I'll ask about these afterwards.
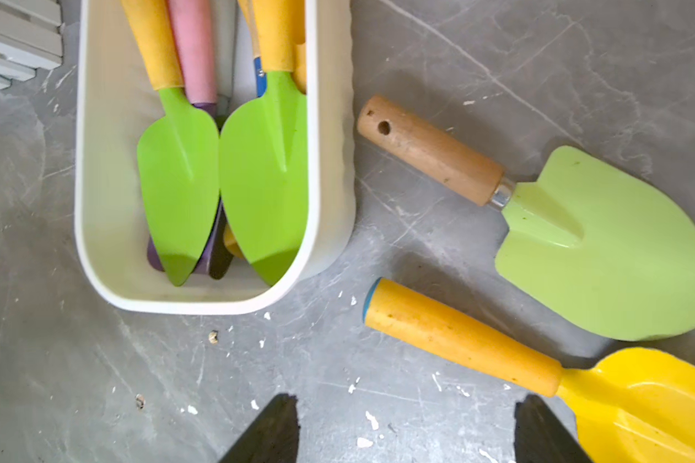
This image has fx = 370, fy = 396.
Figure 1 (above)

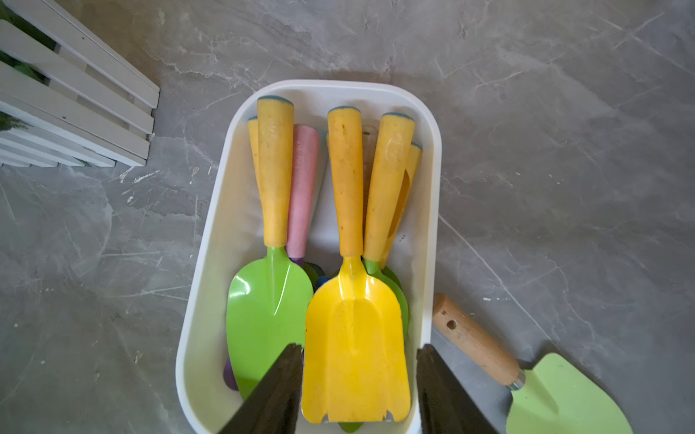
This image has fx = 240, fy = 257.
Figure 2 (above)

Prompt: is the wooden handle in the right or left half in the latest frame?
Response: Right

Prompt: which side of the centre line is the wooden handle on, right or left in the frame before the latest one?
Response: Right

